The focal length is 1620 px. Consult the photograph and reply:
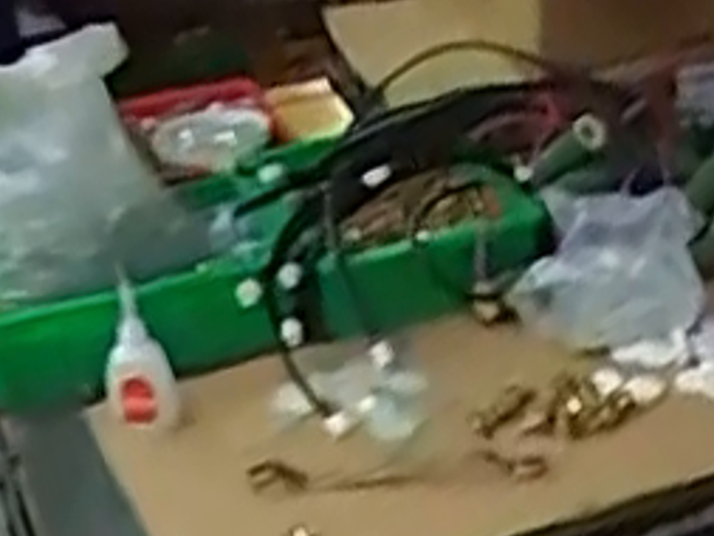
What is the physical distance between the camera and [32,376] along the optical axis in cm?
113.6

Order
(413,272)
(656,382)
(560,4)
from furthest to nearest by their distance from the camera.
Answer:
(560,4)
(413,272)
(656,382)

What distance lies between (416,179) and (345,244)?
7.4 cm

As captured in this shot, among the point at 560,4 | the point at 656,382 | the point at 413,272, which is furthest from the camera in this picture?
the point at 560,4

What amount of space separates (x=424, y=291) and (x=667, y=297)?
0.18 metres

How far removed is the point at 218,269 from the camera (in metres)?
1.16

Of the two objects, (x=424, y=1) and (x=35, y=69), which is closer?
(x=35, y=69)

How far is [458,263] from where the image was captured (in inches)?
46.20

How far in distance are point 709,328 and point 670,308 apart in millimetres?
30

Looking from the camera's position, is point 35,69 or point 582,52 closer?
point 35,69

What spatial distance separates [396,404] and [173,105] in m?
0.39

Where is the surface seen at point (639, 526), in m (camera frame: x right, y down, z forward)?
(0.168, 0.154, 0.951)

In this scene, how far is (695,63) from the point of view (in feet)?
4.37

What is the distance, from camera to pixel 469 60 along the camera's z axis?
1318 mm

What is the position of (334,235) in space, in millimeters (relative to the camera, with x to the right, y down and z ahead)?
(-15, -23, 1131)

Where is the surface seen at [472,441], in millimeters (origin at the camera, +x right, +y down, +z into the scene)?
(71, 106, 985)

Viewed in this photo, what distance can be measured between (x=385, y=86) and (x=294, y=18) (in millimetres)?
1224

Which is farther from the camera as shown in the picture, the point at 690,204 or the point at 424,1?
the point at 424,1

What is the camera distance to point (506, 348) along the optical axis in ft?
3.58

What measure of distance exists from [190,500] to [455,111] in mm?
349

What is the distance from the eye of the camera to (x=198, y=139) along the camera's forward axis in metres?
1.32

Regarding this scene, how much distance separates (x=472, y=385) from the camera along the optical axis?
3.491 ft

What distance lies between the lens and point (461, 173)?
1188mm
